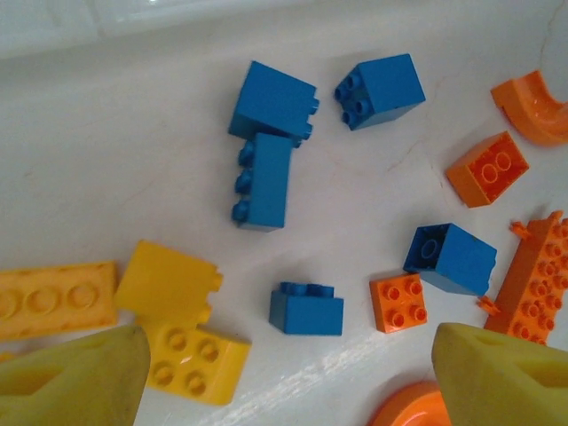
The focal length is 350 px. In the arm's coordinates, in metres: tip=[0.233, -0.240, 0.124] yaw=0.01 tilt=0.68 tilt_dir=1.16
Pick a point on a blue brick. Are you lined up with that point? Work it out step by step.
Blue brick: pixel (277, 104)
Going straight down, the gripper lands at: (229, 305)
Offset right in the image ≈ 0.019 m
Offset up in the image ≈ 0.106 m
Image right, in the arm's axes = (cos(yaw), sin(yaw)) = (cos(0.01), sin(0.01)) = (1.000, 0.010)
Image up, in the arm's axes = (-sin(yaw), cos(yaw)) = (-0.010, 1.000)
Move = offset right × image right + offset up × image up = 0.019 × (1.000, 0.010) + 0.106 × (-0.010, 1.000) = (0.018, 0.106) m
Target = tip + move = (0.233, -0.240) + (0.018, 0.106) = (0.251, -0.134) m
Distance to move = √(0.018² + 0.106²) = 0.108 m
Lined up (within 0.02 m)? 0.108 ≥ 0.02, so no
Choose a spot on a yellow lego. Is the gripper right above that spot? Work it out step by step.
Yellow lego: pixel (46, 301)
Going straight down, the gripper lands at: (229, 305)
Offset right in the image ≈ -0.087 m
Offset up in the image ≈ 0.005 m
Image right, in the arm's axes = (cos(yaw), sin(yaw)) = (cos(0.01), sin(0.01)) = (1.000, 0.010)
Image up, in the arm's axes = (-sin(yaw), cos(yaw)) = (-0.010, 1.000)
Move = offset right × image right + offset up × image up = -0.087 × (1.000, 0.010) + 0.005 × (-0.010, 1.000) = (-0.087, 0.004) m
Target = tip + move = (0.233, -0.240) + (-0.087, 0.004) = (0.146, -0.236) m
Distance to move = √((-0.087)² + 0.004²) = 0.087 m
Lined up (within 0.02 m)? 0.087 ≥ 0.02, so no
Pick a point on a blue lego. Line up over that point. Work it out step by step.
Blue lego: pixel (382, 89)
Going straight down, the gripper lands at: (229, 305)
Offset right in the image ≈ 0.082 m
Offset up in the image ≈ 0.123 m
Image right, in the arm's axes = (cos(yaw), sin(yaw)) = (cos(0.01), sin(0.01)) = (1.000, 0.010)
Image up, in the arm's axes = (-sin(yaw), cos(yaw)) = (-0.010, 1.000)
Move = offset right × image right + offset up × image up = 0.082 × (1.000, 0.010) + 0.123 × (-0.010, 1.000) = (0.081, 0.124) m
Target = tip + move = (0.233, -0.240) + (0.081, 0.124) = (0.314, -0.116) m
Distance to move = √(0.081² + 0.124²) = 0.148 m
Lined up before the move (within 0.02 m)? 0.148 ≥ 0.02, so no
